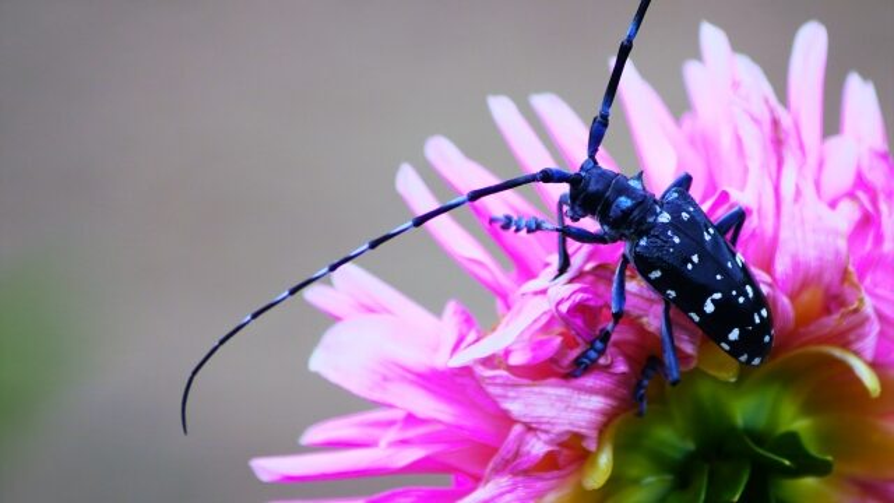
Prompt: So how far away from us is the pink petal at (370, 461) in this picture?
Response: Depth: 18.7 centimeters.

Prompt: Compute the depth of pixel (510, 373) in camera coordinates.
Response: It's 17.6 centimeters away.

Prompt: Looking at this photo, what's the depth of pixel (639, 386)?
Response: 18.1 centimeters, roughly.

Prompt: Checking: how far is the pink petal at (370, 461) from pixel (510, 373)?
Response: ~2.1 centimeters

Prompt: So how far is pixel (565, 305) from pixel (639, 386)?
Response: Roughly 1.3 centimeters.

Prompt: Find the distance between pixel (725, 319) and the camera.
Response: Approximately 17.5 centimeters.

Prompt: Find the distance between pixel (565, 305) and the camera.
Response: Estimated at 17.5 centimeters.

